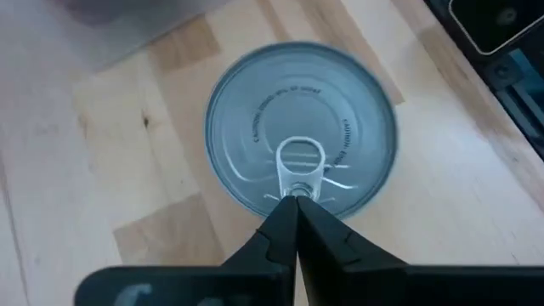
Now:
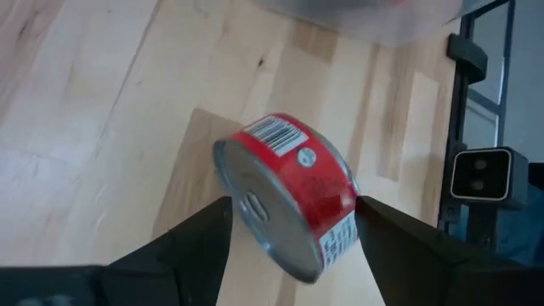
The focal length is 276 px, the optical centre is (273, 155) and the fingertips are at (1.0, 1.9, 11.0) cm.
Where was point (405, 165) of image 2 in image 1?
[398, 74]
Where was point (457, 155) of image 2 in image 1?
[450, 4]
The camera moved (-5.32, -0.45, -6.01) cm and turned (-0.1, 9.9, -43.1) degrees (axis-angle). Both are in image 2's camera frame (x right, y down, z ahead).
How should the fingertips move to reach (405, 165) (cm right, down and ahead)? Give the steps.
Match in image 1: (398, 74)
Lens distortion: small
With the camera's turn undone = (398, 74) rotated by (0.1, -9.9, 43.1) degrees = (368, 163)
Shift in x = 368 - 405 = -37 px
Pixels from centre = 368 - 273 = 95 px
Depth = (focal length * move right - pixels from centre * move ahead) / shift = (276 * (-5.32) - 95 * (-6.01)) / (-37) = (-1468.32 - (-570.95)) / (-37) = -897.37 / (-37) = 24.3 cm
Right of the camera = (x - centre x) * depth / focal length = (405 - 273) * 24.3 / 276 = 11.6 cm
Down from the camera = (y - centre y) * depth / focal length = (165 - 155) * 24.3 / 276 = 0.9 cm
From the fingertips = (right, down, depth) - fingertips = (11.6, 0.9, 24.3) - (1.0, 1.9, 11.0) = (10.6, -1.0, 13.3) cm
Between the fingers? no
